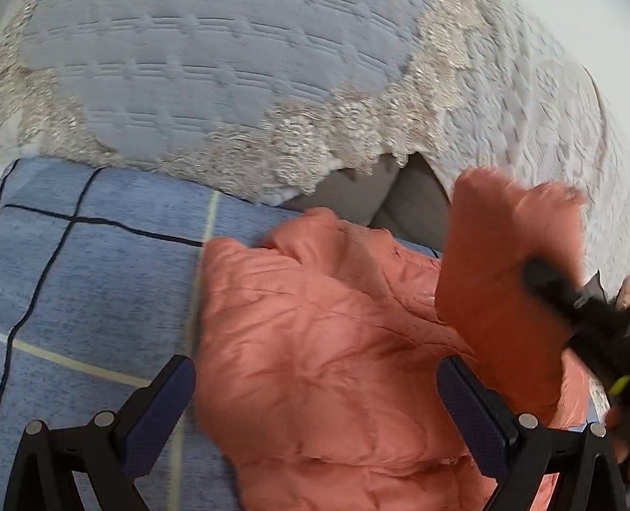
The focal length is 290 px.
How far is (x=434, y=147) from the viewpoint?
0.355 meters

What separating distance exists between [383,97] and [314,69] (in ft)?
0.296

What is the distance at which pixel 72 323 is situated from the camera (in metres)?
0.177

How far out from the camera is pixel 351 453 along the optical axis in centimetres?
14.8

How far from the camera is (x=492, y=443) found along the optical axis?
58 millimetres

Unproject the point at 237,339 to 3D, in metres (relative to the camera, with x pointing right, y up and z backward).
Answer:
(-0.051, -0.054, -0.181)

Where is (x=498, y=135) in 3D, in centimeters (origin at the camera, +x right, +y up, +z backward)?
(27.8, 18.7, -35.5)

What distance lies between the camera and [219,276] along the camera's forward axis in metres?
0.208

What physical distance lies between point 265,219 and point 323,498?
29.5 cm

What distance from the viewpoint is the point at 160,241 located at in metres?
0.270

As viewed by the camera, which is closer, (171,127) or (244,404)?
(244,404)

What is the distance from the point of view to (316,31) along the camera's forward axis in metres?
0.253

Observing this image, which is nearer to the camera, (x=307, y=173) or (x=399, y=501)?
(x=399, y=501)

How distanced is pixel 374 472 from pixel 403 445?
30 mm

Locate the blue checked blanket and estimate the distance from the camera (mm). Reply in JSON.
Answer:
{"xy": [72, 288], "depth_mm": 195}

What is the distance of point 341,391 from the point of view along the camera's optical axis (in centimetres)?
17.0

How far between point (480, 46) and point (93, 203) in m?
0.552

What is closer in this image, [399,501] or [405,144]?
[399,501]
